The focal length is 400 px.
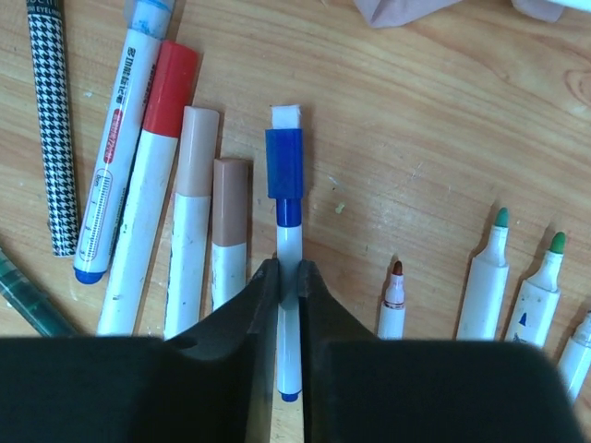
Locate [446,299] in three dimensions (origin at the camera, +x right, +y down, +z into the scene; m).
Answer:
(0.058, 0.030, 0.150)

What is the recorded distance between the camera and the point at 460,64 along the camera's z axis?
133mm

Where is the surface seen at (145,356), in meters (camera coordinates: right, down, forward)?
(-0.013, 0.011, 0.033)

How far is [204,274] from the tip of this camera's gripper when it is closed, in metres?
0.03

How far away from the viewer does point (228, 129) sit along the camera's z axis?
14.4 centimetres

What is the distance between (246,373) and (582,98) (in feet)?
0.47

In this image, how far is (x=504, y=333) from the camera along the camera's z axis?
0.15 m

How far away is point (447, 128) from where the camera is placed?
0.14 meters

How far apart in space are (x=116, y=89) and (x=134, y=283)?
70 mm

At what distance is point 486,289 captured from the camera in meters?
0.14

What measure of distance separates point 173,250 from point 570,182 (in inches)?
5.70

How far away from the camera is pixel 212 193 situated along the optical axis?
0.14m

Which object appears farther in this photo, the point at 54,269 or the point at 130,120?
the point at 54,269

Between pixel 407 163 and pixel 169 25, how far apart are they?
9.6cm

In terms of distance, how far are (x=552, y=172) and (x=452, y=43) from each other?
58 millimetres

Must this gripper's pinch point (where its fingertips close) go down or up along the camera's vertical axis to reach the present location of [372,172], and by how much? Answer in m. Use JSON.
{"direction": "up", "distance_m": 0.036}

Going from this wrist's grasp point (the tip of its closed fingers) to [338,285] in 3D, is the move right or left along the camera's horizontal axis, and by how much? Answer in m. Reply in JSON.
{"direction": "right", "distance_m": 0.018}

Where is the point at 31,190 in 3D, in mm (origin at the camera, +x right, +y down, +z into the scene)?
(-101, -12, 154)

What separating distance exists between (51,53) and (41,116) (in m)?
0.02

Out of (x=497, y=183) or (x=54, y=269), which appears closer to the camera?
(x=497, y=183)

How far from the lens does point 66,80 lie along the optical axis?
144 mm

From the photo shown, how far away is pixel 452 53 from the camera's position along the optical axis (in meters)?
0.13

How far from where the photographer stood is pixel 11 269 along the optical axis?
0.16 m

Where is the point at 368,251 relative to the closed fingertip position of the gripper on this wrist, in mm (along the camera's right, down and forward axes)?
(29, -7, -1)
